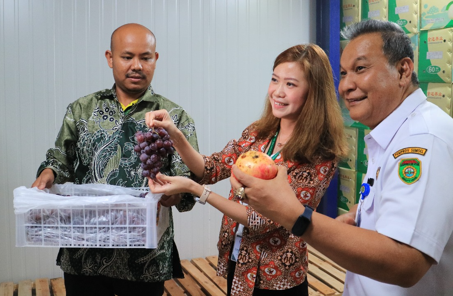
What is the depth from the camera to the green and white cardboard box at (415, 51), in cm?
343.2
